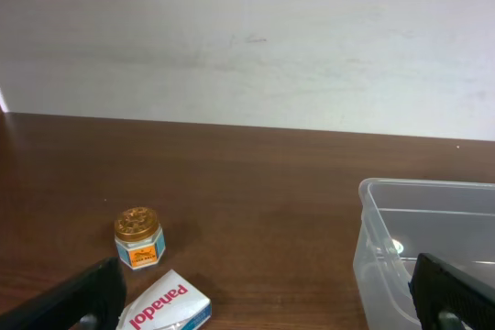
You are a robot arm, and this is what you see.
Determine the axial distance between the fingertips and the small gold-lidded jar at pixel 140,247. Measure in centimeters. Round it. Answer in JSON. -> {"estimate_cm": 14}
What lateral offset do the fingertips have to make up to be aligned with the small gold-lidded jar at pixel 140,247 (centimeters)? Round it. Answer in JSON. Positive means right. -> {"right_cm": -12}
